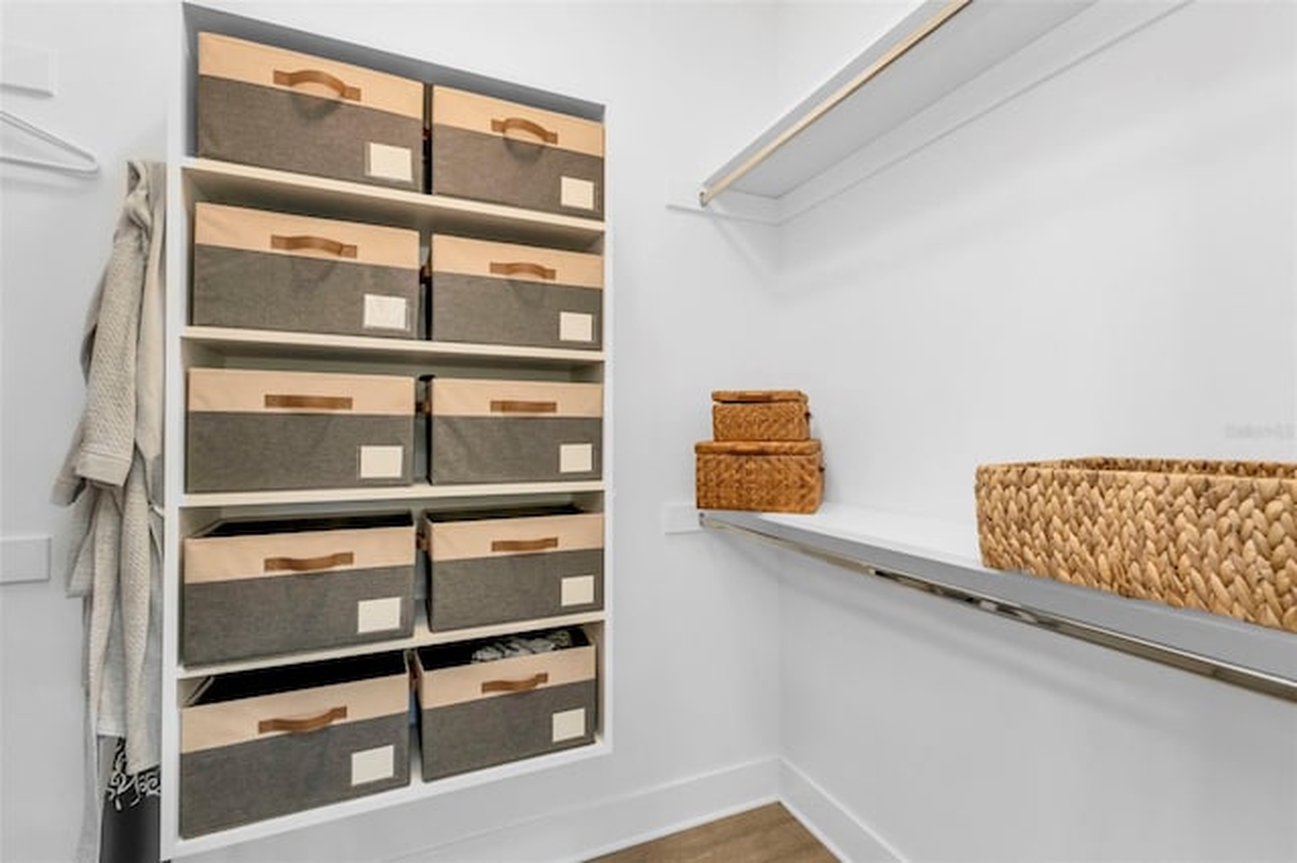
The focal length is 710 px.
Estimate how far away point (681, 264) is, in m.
1.748
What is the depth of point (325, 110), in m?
1.148
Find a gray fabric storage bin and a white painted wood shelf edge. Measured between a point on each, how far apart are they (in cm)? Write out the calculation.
Gray fabric storage bin: pixel (296, 586), depth: about 112.3 cm
White painted wood shelf edge: pixel (392, 645), depth: about 117.9 cm
Gap across the image: about 17.1 cm
Depth gap = 117.9 - 112.3 = 5.6 cm
Straight-line distance = sqrt(gap across the image^2 + depth gap^2) = sqrt(17.1^2 + 5.6^2) = 18.0 cm
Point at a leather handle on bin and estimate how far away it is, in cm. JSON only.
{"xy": [321, 80], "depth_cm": 113.6}
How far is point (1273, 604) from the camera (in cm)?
72.2
